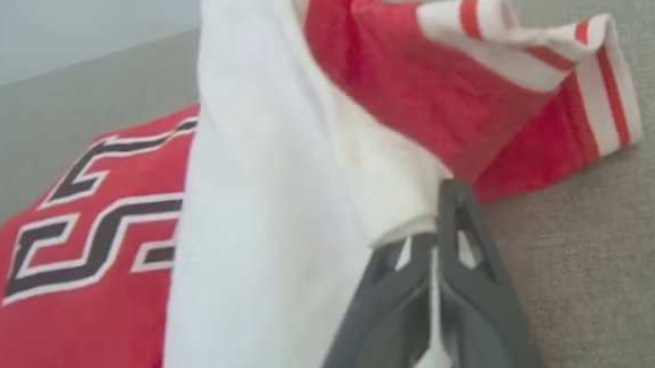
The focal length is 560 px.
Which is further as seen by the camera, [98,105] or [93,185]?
[98,105]

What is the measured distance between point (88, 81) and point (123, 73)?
35 mm

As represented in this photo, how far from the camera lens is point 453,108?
0.147 meters

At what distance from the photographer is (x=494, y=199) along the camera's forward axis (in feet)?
0.586

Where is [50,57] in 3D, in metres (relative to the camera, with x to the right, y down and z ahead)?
(-0.310, -0.146, 0.715)

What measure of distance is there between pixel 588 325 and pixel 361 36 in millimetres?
100

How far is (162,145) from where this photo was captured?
0.194 meters

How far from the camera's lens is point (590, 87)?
14.9 centimetres

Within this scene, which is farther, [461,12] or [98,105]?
[98,105]

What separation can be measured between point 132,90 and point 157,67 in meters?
0.028

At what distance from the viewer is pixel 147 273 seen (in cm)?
17.6

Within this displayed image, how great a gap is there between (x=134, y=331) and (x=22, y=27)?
62.9 centimetres

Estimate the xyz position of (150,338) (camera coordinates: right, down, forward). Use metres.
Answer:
(-0.049, 0.044, 0.174)

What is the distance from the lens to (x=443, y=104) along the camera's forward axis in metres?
0.147

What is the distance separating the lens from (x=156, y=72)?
1.286ft

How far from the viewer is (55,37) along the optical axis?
695 millimetres
